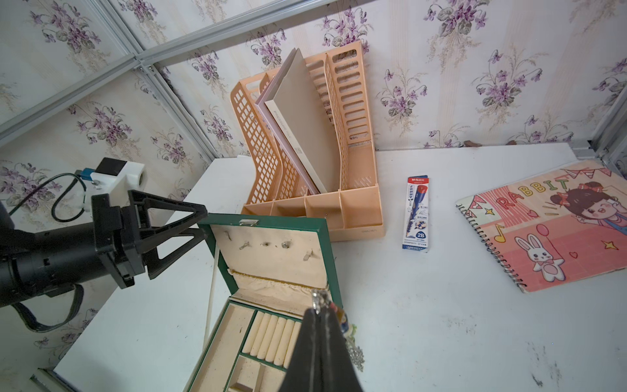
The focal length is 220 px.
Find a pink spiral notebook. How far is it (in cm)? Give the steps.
Pixel: (549, 227)
Endpoints: (536, 175), (565, 283)
Size in pixels = √((565 − 536)² + (283 − 175)²) = 112 px
Physical size ≈ 21.8 cm
Depth = focal length × physical size / size in pixels = 220 × 21.8 / 112 = 42.8 cm
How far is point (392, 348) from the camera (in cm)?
35.8
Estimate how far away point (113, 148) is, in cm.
65.4
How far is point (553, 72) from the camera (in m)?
0.460
